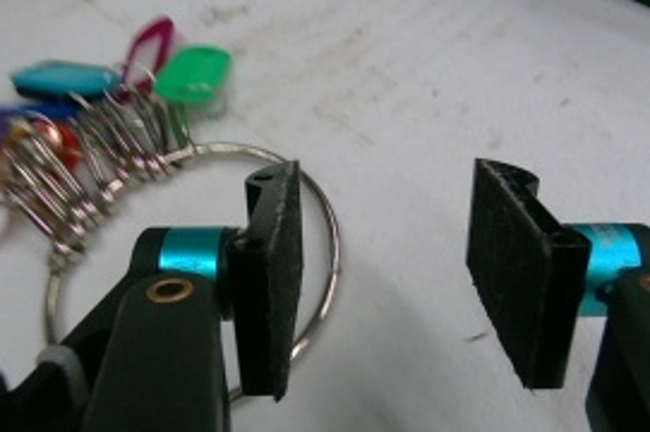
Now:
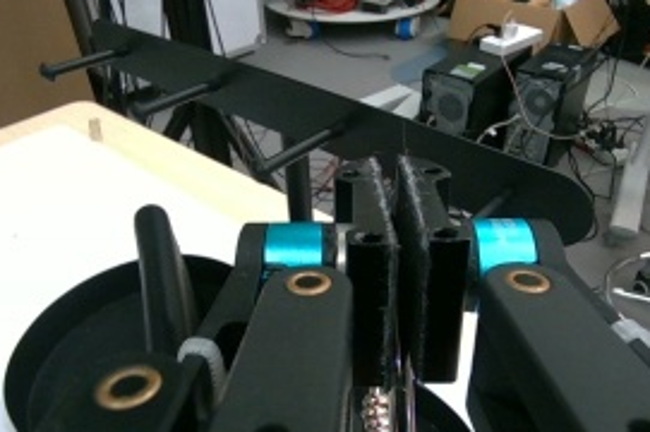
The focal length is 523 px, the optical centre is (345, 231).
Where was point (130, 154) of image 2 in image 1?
out of view
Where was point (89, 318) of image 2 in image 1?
out of view
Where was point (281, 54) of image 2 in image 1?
out of view
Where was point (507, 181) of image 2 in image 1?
moved
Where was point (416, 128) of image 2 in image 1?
moved
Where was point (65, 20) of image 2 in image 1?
out of view
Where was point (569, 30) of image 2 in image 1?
out of view
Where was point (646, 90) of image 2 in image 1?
out of view
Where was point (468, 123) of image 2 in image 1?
out of view
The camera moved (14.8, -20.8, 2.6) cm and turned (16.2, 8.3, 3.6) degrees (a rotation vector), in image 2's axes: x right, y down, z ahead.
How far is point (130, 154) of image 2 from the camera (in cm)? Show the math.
Same point in image 1: out of view, so can't triangulate
Estimated depth ≈ 56.3 cm
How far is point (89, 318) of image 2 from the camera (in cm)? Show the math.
Same point in image 1: out of view, so can't triangulate
Estimated depth ≈ 35.5 cm
